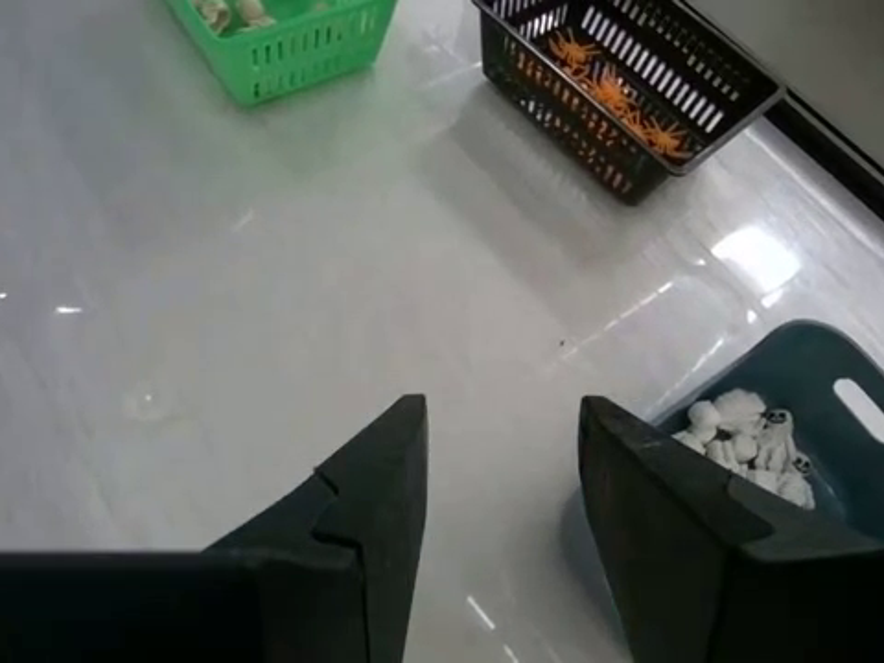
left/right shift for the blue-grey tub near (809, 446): 15.5 cm to the right
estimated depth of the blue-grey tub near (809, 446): 28.2 cm
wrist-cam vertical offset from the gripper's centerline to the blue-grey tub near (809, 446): 9.5 cm down
